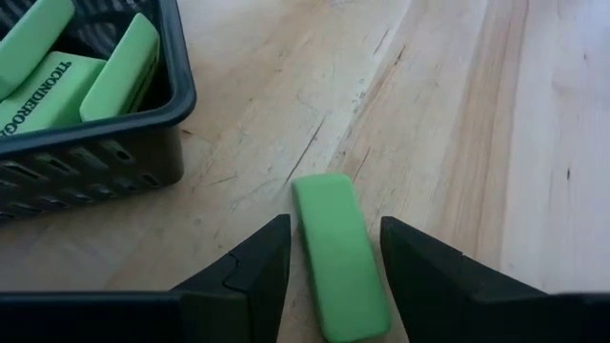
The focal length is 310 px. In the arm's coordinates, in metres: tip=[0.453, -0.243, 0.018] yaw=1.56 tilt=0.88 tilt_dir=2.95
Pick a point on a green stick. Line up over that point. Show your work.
Green stick: at (338, 256)
Spot straight below the gripper: (336, 228)
Offset right in the picture ≈ -0.002 m
Offset up in the picture ≈ -0.012 m
Picture right, in the arm's axes = (cos(yaw), sin(yaw)) = (cos(1.56), sin(1.56)) = (0.011, 1.000)
Picture up, in the arm's axes = (-sin(yaw), cos(yaw)) = (-1.000, 0.011)
Move = offset right × picture right + offset up × picture up = -0.002 × (0.011, 1.000) + (-0.012) × (-1.000, 0.011) = (0.012, -0.002) m
New position = tip + move = (0.453, -0.243) + (0.012, -0.002) = (0.465, -0.245) m
Length of the move = √(0.012² + (-0.002)²) = 0.012 m
Already lined up (within 0.02 m)? 0.012 < 0.02, so yes
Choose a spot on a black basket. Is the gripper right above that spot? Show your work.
Black basket: at (106, 143)
Spot straight below the gripper: (336, 228)
Offset right in the picture ≈ -0.063 m
Offset up in the picture ≈ 0.001 m
Picture right, in the arm's axes = (cos(yaw), sin(yaw)) = (cos(1.56), sin(1.56)) = (0.011, 1.000)
Picture up, in the arm's axes = (-sin(yaw), cos(yaw)) = (-1.000, 0.011)
Move = offset right × picture right + offset up × picture up = -0.063 × (0.011, 1.000) + 0.001 × (-1.000, 0.011) = (-0.002, -0.063) m
New position = tip + move = (0.453, -0.243) + (-0.002, -0.063) = (0.451, -0.306) m
Length of the move = √((-0.002)² + (-0.063)²) = 0.063 m
Lined up (within 0.02 m)? 0.063 ≥ 0.02, so no
